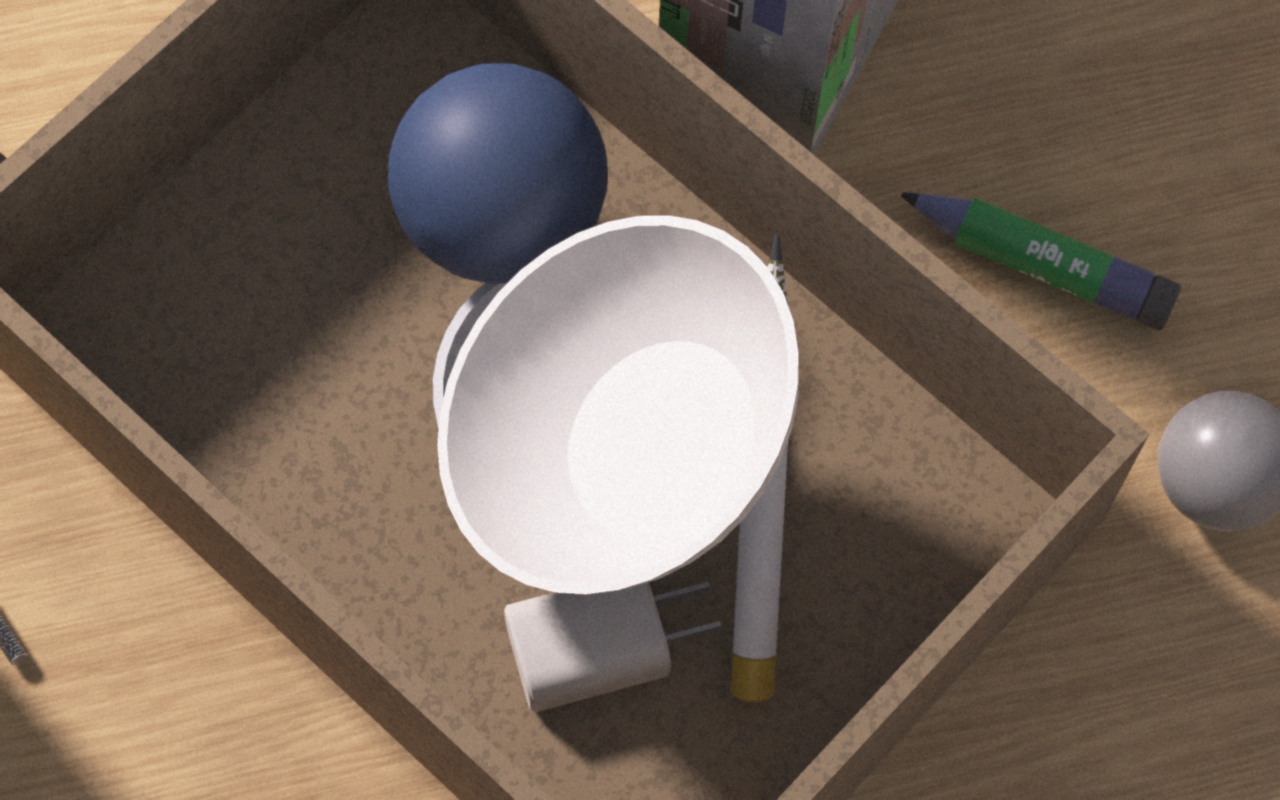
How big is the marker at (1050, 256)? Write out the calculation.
True span ≈ 9.3 cm
Edges: (902, 194), (1172, 308)
Span in pixels = √((1172 − 902)² + (308 − 194)²) = 293 px
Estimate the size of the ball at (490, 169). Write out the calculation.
True span ≈ 6.5 cm
Edges: (402, 227), (585, 109)
Span in pixels = √((585 − 402)² + (227 − 109)²) = 218 px
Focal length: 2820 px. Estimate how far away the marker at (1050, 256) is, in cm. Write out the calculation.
Distance from the camera = focal length × true span ÷ span in pixels = 2820 × 9.3 ÷ 293 = 89.5 cm
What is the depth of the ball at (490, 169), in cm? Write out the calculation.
Distance from the camera = focal length × true span ÷ span in pixels = 2820 × 6.5 ÷ 218 = 84.1 cm
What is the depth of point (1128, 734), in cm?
85.0
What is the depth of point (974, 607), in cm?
78.5
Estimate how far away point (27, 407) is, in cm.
88.2
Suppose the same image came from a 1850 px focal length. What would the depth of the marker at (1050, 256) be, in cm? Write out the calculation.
Distance from the camera = focal length × true span ÷ span in pixels = 1850 × 9.3 ÷ 293 = 58.7 cm
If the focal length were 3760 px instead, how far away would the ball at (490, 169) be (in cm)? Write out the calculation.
Distance from the camera = focal length × true span ÷ span in pixels = 3760 × 6.5 ÷ 218 = 112.1 cm
